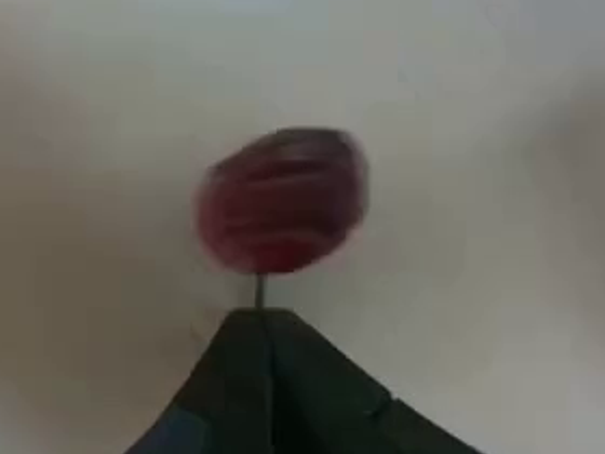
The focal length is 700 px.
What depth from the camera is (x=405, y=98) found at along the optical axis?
11.4 cm

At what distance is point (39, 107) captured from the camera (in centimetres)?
9.9

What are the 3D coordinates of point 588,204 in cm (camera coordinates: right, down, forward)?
(4.7, -0.4, 12.6)

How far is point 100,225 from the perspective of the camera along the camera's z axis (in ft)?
0.34

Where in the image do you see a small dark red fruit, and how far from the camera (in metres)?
(281, 202), 0.110 metres

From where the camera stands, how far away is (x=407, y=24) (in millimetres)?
112

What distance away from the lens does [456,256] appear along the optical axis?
4.76 inches

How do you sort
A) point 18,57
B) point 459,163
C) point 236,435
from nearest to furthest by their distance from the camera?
point 236,435
point 18,57
point 459,163

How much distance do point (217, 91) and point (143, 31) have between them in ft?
0.05

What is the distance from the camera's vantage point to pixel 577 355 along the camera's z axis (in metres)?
0.13

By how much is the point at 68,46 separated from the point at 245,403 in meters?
0.06

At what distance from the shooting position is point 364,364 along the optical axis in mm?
120

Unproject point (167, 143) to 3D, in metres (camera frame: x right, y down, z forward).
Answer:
(-0.021, -0.013, 0.105)

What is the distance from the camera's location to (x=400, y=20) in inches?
4.41

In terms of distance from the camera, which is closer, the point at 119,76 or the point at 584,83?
the point at 119,76

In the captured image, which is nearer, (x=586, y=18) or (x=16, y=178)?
(x=16, y=178)
